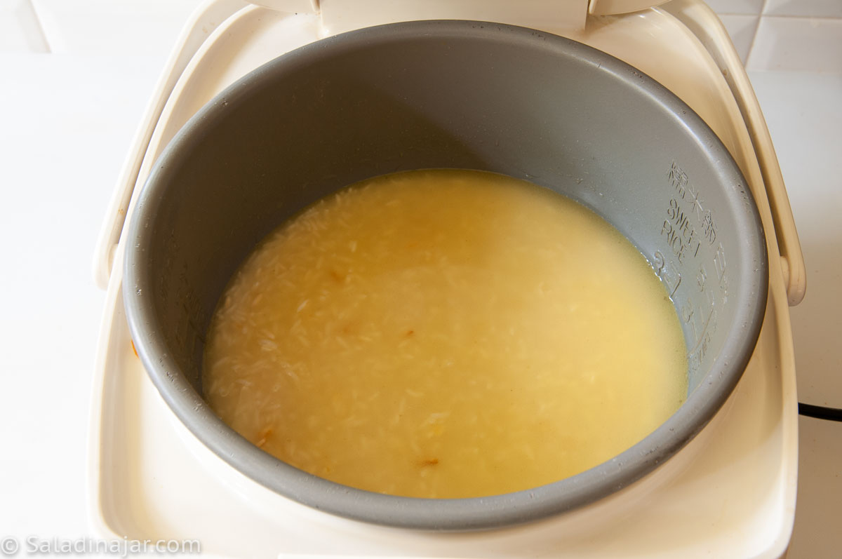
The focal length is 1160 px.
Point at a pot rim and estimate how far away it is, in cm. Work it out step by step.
Position in the image: (405, 505)
Opposite edges: (128, 313), (754, 344)
Span in pixels = √((754 - 128)² + (344 - 313)²) = 627 px
Physical span ≈ 20.6 cm
Depth = focal length × physical span / span in pixels = 1160 × 20.6 / 627 = 38.1 cm
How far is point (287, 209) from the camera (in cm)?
52.9
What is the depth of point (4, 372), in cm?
54.6
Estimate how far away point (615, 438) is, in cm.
45.4
